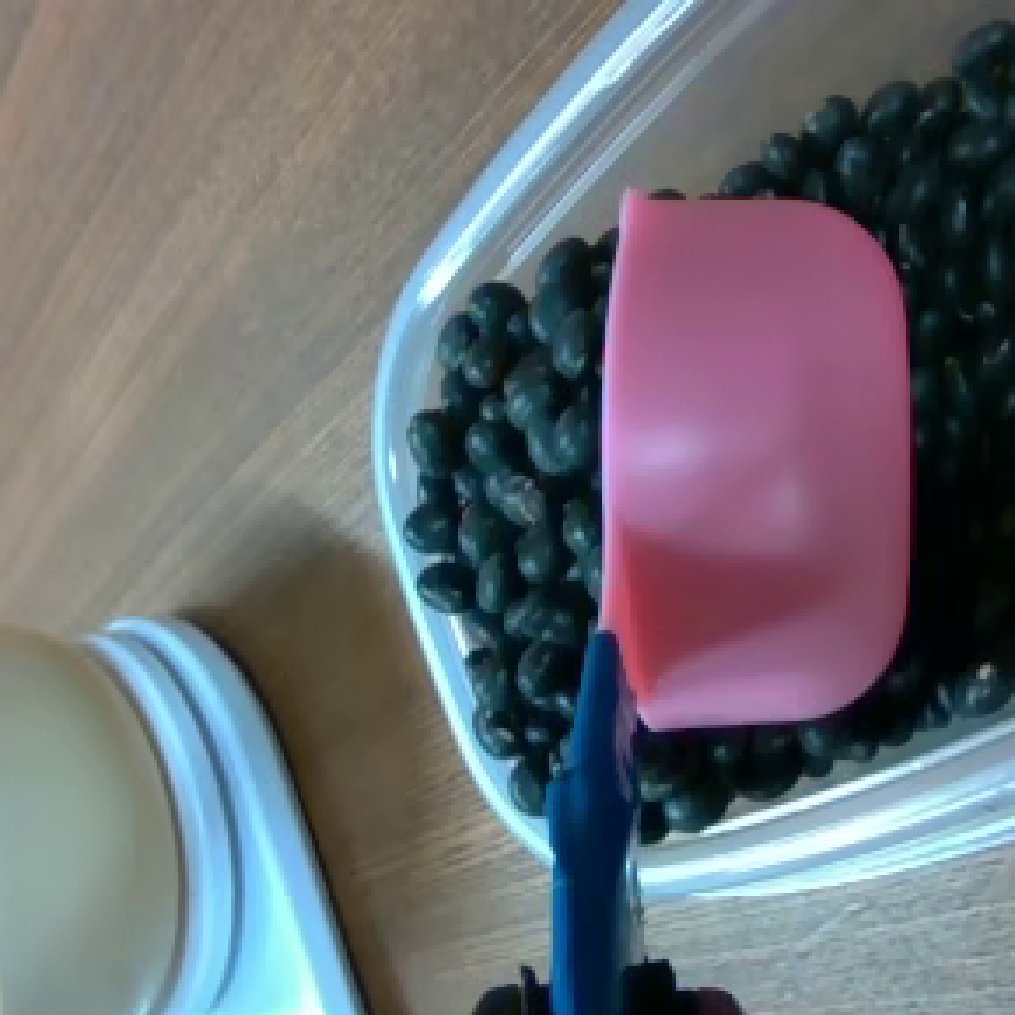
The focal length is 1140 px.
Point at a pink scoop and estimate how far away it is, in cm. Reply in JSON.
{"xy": [757, 334], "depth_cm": 13.0}
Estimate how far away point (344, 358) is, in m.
0.335
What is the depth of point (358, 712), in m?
0.349
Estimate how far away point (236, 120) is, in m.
0.361
